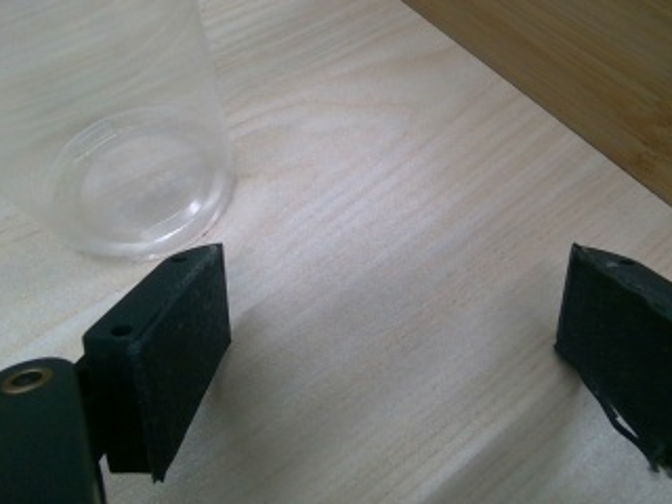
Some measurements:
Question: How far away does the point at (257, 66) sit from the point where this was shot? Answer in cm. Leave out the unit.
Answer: 14.9

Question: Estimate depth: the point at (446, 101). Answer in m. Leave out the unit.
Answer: 0.138

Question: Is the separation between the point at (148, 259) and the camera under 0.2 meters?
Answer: Yes

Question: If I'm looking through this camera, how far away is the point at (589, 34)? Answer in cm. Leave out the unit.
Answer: 11.1

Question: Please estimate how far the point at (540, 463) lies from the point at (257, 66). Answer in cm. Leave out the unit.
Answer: 13.7

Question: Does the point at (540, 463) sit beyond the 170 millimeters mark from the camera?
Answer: No

